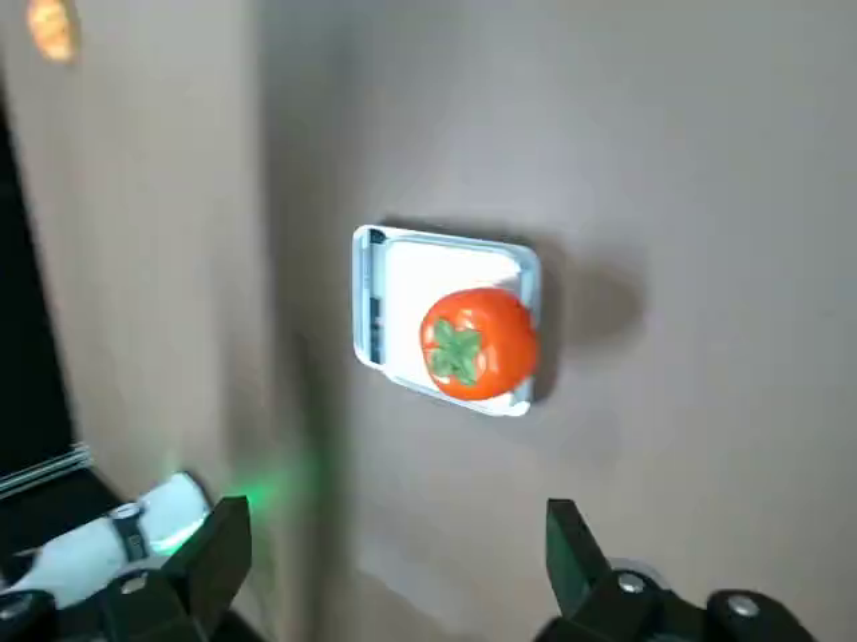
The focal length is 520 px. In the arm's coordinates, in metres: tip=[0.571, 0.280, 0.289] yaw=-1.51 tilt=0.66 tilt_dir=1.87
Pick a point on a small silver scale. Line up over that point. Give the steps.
Small silver scale: pixel (429, 278)
Where the gripper would land: (655, 315)
Gap right in the image ≈ -0.175 m
Gap up in the image ≈ 0.015 m
Image right, in the arm's axes = (cos(yaw), sin(yaw)) = (cos(-1.51), sin(-1.51)) = (0.061, -0.998)
Image up, in the arm's axes = (-sin(yaw), cos(yaw)) = (0.998, 0.061)
Move = gap right * image right + gap up * image up = -0.175 * (0.061, -0.998) + 0.015 * (0.998, 0.061) = (0.004, 0.176) m
Target = tip + move = (0.571, 0.280) + (0.004, 0.176) = (0.575, 0.456) m
Length of the move = sqrt(0.004^2 + 0.176^2) = 0.176 m
Lined up before moving (within 0.02 m)? 0.176 >= 0.02, so no
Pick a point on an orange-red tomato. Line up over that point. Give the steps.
Orange-red tomato: pixel (477, 344)
Where the gripper would land: (655, 315)
Gap right in the image ≈ -0.088 m
Gap up in the image ≈ -0.012 m
Image right, in the arm's axes = (cos(yaw), sin(yaw)) = (cos(-1.51), sin(-1.51)) = (0.061, -0.998)
Image up, in the arm's axes = (-sin(yaw), cos(yaw)) = (0.998, 0.061)
Move = gap right * image right + gap up * image up = -0.088 * (0.061, -0.998) + (-0.012) * (0.998, 0.061) = (-0.017, 0.087) m
Target = tip + move = (0.571, 0.280) + (-0.017, 0.087) = (0.554, 0.367) m
Length of the move = sqrt((-0.017)^2 + 0.087^2) = 0.089 m
Lined up before moving (within 0.02 m)? 0.089 >= 0.02, so no
